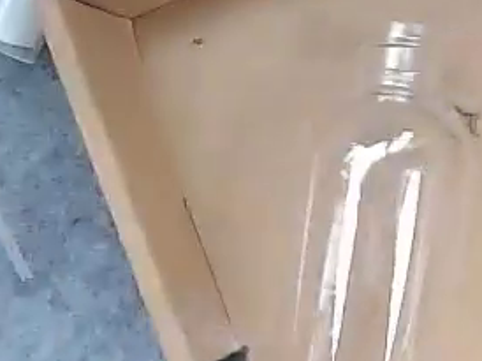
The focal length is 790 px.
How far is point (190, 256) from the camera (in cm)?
20.3
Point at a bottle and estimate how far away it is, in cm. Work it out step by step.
Position in the image: (387, 168)
Edges: (301, 255), (438, 277)
Size in pixels = sqrt((438 - 301)**2 + (277 - 255)**2) = 139 px
True size ~ 3.6 cm
Depth = focal length * true size / size in pixels = 790 * 3.6 / 139 = 20.5 cm
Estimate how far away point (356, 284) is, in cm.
21.0
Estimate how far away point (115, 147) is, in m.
0.176
